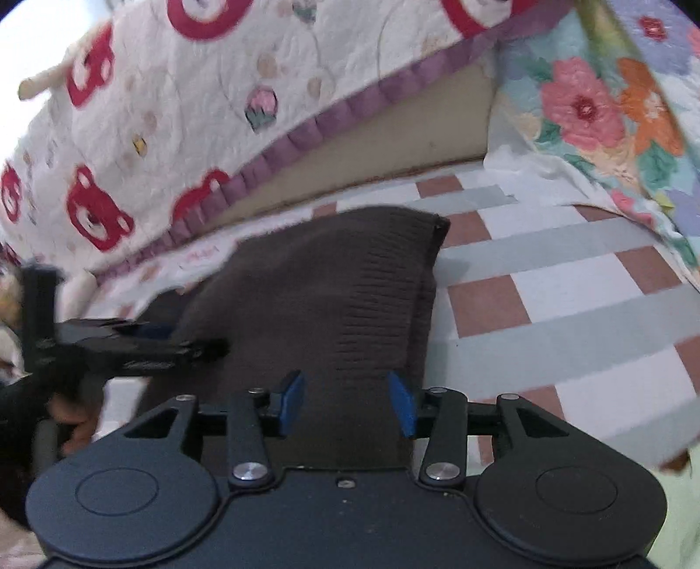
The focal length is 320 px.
[request] The point at (313, 131) vs the point at (399, 55), which is nearer the lens? Use a full sentence.
[reply] Between the point at (313, 131) and the point at (399, 55), the one more in the foreground is the point at (399, 55).
[request] the camera and the point at (187, 187) less than 800 millimeters apart? Yes or no?
[reply] Yes
[request] how far apart the point at (163, 219) and the point at (187, 187)
In millimetres, please. A rough figure will do. Use a full sentence.
[reply] Measured in 3D, the distance from the point at (163, 219) to the point at (187, 187) is 107 millimeters.
